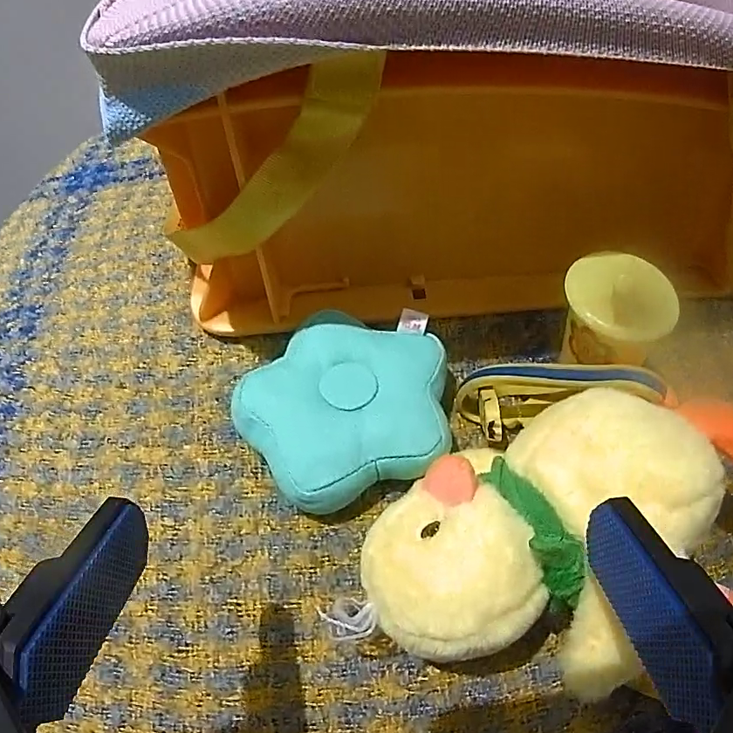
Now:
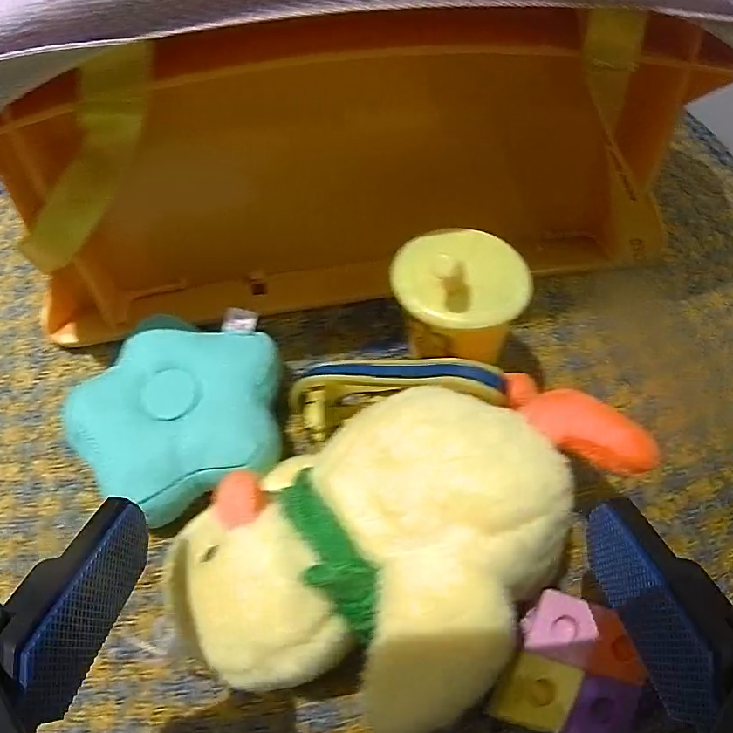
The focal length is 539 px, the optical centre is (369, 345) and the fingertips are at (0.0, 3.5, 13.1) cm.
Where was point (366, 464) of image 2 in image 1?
[571, 450]
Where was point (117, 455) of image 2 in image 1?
[295, 442]
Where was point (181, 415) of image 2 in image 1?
[361, 406]
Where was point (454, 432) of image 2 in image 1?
[640, 425]
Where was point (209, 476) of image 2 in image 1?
[389, 464]
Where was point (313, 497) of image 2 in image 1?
[521, 479]
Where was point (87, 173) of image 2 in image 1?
[289, 166]
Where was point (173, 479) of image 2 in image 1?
[355, 466]
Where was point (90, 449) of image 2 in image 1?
[265, 435]
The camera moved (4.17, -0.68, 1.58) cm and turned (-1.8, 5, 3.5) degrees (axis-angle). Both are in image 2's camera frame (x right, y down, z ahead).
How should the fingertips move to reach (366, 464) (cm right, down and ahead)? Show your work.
Match in image 1: (571, 450)
Lens distortion: too large to triangulate
Depth ≈ 11.8 cm
Right of the camera = (x - centre x) · depth / focal length = (366 - 369) · 11.8 / 539 = -0.1 cm
Down from the camera = (y - centre y) · depth / focal length = (464 - 345) · 11.8 / 539 = 2.6 cm
From the fingertips = (right, down, depth) - fingertips = (-0.1, 2.6, 11.8) - (0.0, 3.5, 13.1) = (-0.1, -0.9, -1.3) cm
Between the fingers? maybe
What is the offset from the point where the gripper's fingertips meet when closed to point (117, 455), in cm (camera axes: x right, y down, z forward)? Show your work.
Match in image 1: (295, 442)
Lens distortion: too large to triangulate
Depth ≈ 15.5 cm
Right of the camera ≈ -8.0 cm
Down from the camera ≈ 3.5 cm
From the fingertips = (right, down, depth) - fingertips = (-8.0, 3.5, 15.5) - (0.0, 3.5, 13.1) = (-8.0, 0.0, 2.4) cm
Between the fingers? no
